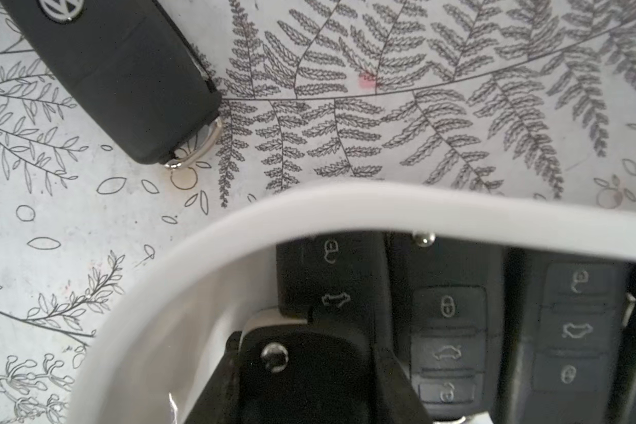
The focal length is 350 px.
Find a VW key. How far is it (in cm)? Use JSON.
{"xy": [105, 36], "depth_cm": 9.2}
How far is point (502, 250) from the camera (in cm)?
9.8
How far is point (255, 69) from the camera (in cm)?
10.9
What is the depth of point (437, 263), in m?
0.098
